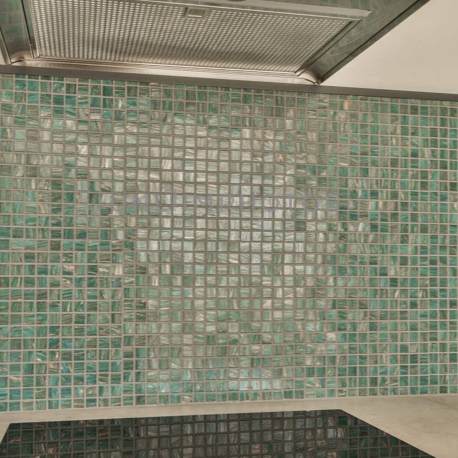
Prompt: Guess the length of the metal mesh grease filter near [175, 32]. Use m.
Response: 0.48 meters

